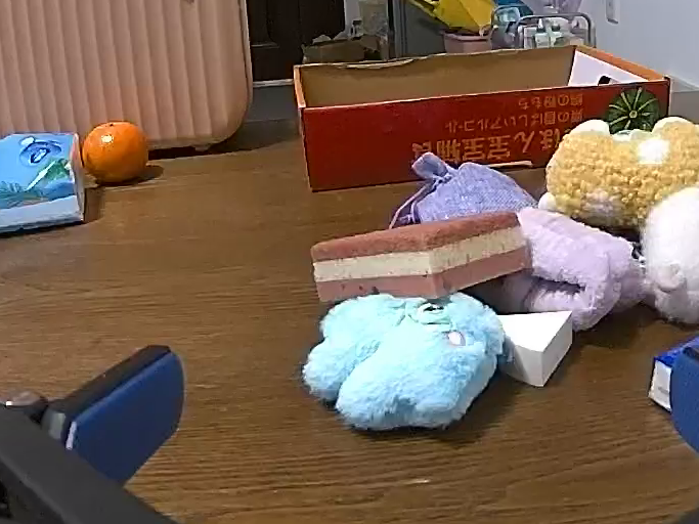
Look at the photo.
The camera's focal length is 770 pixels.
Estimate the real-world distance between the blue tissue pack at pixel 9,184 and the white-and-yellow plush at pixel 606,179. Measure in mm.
442 millimeters or so.

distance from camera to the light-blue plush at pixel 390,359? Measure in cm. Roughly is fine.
Close to 32 centimeters.

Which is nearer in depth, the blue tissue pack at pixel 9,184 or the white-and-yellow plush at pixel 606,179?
the white-and-yellow plush

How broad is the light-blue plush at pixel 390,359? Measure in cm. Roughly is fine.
Around 9 centimeters, I'd say.

